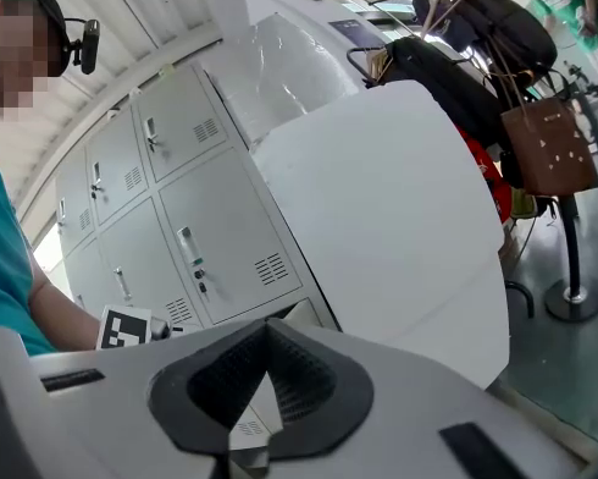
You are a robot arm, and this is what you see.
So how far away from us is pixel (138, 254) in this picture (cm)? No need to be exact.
42 cm
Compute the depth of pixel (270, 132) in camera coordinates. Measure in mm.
341 mm
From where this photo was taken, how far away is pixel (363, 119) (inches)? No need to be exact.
14 in
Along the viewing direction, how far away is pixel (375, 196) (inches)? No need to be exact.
14 in
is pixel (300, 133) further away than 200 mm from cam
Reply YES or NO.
YES
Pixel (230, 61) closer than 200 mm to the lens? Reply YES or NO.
NO
